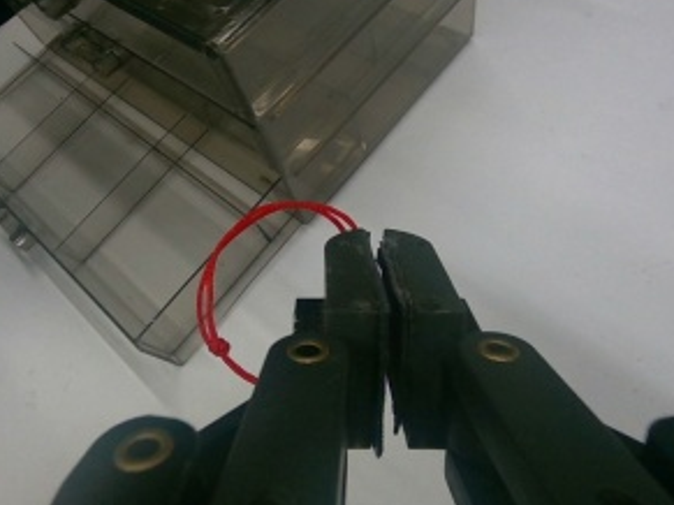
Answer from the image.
(1) Tell me how far into the scene the open bottom drawer at (70, 163) sits, measured from the camera.
Solution: 0.270 m from the camera.
(2) What is the depth value of the spot at pixel (191, 341)?
Solution: About 0.213 m from the camera.
(3) Given 0.09 m, is the spot at pixel (651, 415) nearer the camera than that?
Solution: no
(4) what is distance of the spot at pixel (75, 221) to the camera
Solution: The camera is 0.252 m from the spot at pixel (75, 221).
(5) What depth would a depth sensor at the camera report for the spot at pixel (184, 471)?
Solution: It's roughly 0.052 m from the lens.
(6) From the camera's point of view, which is nearer: the spot at pixel (158, 188) or the spot at pixel (496, 244)?
Solution: The spot at pixel (496, 244) is the nearer one.
(7) What's the camera's distance to the spot at pixel (672, 75)?
Solution: About 0.224 m from the camera.
